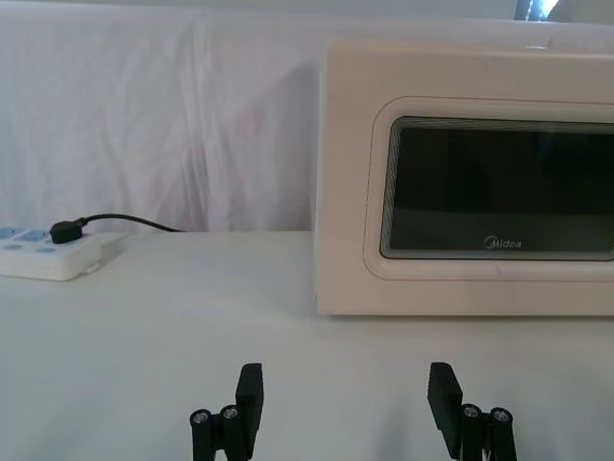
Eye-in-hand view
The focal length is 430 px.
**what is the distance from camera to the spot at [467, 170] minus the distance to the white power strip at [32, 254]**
-122 mm

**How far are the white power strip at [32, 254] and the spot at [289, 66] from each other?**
409 mm

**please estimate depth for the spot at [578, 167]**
356 mm

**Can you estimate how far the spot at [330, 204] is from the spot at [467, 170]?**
119 mm

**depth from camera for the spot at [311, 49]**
615 mm

